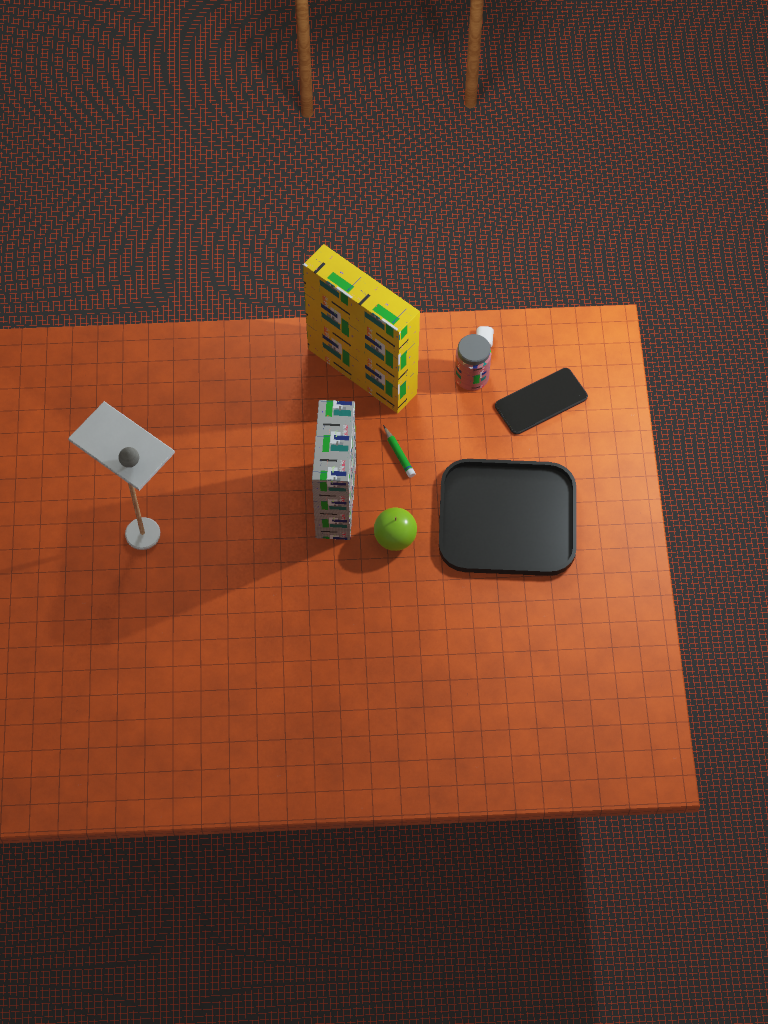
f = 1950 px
please estimate depth for the tray @ [508, 517] 3.34 m
From the box @ [361, 328], how far is the jar @ [472, 362]? 0.22 m
Estimate, in the real 3D scene, the distance from the point at [572, 558] to the tray @ [508, 517]. 0.14 m
How far is the jar @ [472, 362] from me, looking through this camera? 3.37 m
How far away does the point at [499, 503] sit from the point where this was shot? 3.35 m
From the camera's point of view, is the marker @ [399, 453] more than 2.3 m away? Write 1 for yes and 0 for no. 1
What's the length of the vector from the marker @ [399, 453] to the point at [618, 751]? 0.65 m
does the box @ [361, 328] sit further than 5 m away from the lens
Write 1 for yes and 0 for no. 0
